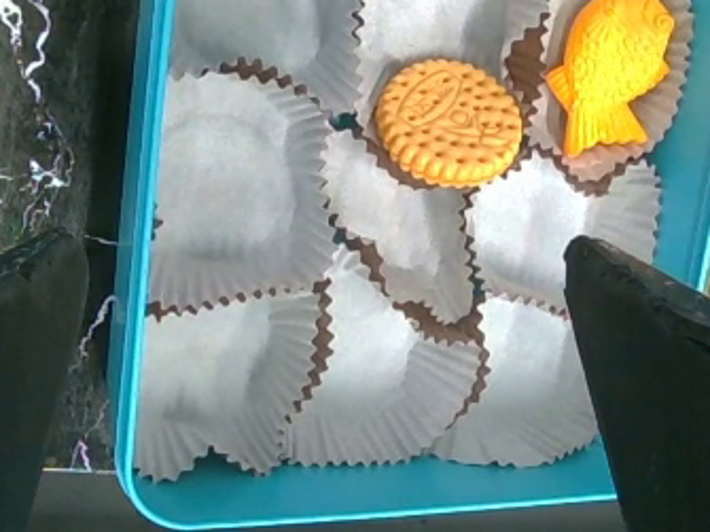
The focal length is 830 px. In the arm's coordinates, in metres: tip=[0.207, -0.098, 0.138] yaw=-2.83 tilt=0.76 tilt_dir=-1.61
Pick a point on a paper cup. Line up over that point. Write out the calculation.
Paper cup: pixel (244, 232)
Where the gripper would land: (215, 147)
Offset right in the picture ≈ 0.007 m
Offset up in the picture ≈ -0.026 m
Picture right, in the arm's axes = (cos(yaw), sin(yaw)) = (cos(-2.83), sin(-2.83)) = (-0.952, -0.307)
Picture up, in the arm's axes = (-sin(yaw), cos(yaw)) = (0.307, -0.952)
Move = offset right * picture right + offset up * picture up = 0.007 * (-0.952, -0.307) + (-0.026) * (0.307, -0.952) = (-0.015, 0.023) m
Goal = tip + move = (0.207, -0.098) + (-0.015, 0.023) = (0.192, -0.075) m
Distance to move = sqrt((-0.015)^2 + 0.023^2) = 0.027 m
Already lined up (within 0.02 m)? 0.027 >= 0.02, so no
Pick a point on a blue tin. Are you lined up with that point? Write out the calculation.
Blue tin: pixel (213, 497)
Where the gripper would land: (215, 147)
Offset right in the picture ≈ -0.008 m
Offset up in the picture ≈ -0.100 m
Picture right, in the arm's axes = (cos(yaw), sin(yaw)) = (cos(-2.83), sin(-2.83)) = (-0.952, -0.307)
Picture up, in the arm's axes = (-sin(yaw), cos(yaw)) = (0.307, -0.952)
Move = offset right * picture right + offset up * picture up = -0.008 * (-0.952, -0.307) + (-0.100) * (0.307, -0.952) = (-0.023, 0.098) m
Goal = tip + move = (0.207, -0.098) + (-0.023, 0.098) = (0.184, 0.000) m
Distance to move = sqrt((-0.023)^2 + 0.098^2) = 0.101 m
Lined up (within 0.02 m)? 0.101 >= 0.02, so no
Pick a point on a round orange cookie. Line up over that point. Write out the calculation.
Round orange cookie: pixel (448, 126)
Where the gripper would land: (215, 147)
Offset right in the picture ≈ 0.071 m
Offset up in the picture ≈ 0.008 m
Picture right, in the arm's axes = (cos(yaw), sin(yaw)) = (cos(-2.83), sin(-2.83)) = (-0.952, -0.307)
Picture up, in the arm's axes = (-sin(yaw), cos(yaw)) = (0.307, -0.952)
Move = offset right * picture right + offset up * picture up = 0.071 * (-0.952, -0.307) + 0.008 * (0.307, -0.952) = (-0.065, -0.029) m
Goal = tip + move = (0.207, -0.098) + (-0.065, -0.029) = (0.142, -0.127) m
Distance to move = sqrt((-0.065)^2 + (-0.029)^2) = 0.071 m
Already lined up (within 0.02 m)? 0.071 >= 0.02, so no
